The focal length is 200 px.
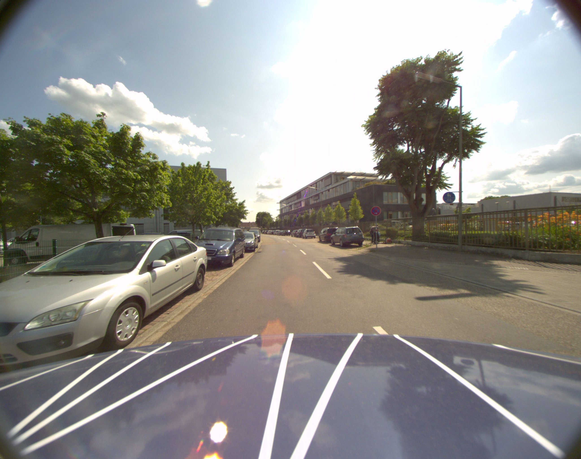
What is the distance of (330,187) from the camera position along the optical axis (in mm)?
54354

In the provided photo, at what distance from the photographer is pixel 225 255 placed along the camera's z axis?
8.48 meters

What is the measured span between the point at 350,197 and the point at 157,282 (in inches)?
1804

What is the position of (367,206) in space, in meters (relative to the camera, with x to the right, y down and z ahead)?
(14.89, -5.06, 40.21)

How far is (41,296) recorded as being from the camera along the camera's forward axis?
2.57m

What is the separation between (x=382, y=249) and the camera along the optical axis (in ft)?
47.1

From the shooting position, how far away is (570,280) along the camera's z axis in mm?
5773

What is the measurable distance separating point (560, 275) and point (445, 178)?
10888mm

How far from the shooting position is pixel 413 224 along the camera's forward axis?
1462cm

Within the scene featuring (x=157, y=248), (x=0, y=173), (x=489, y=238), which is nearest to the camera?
(x=157, y=248)

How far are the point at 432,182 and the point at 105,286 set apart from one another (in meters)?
18.7

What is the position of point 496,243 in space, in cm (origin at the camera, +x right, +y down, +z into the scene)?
(946, 56, 942)

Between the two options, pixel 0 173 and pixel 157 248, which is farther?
pixel 0 173

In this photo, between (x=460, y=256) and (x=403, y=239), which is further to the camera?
(x=403, y=239)

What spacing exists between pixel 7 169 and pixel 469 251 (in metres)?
18.9

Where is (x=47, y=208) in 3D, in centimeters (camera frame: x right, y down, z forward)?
(-1035, -96, 865)

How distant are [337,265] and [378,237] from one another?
964 cm

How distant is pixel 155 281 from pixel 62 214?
11519mm

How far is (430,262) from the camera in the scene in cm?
921

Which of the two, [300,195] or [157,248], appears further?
[300,195]

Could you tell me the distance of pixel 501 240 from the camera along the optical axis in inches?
348

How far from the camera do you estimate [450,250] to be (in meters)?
11.3

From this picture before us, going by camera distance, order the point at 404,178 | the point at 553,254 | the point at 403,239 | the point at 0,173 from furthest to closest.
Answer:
the point at 403,239, the point at 404,178, the point at 553,254, the point at 0,173
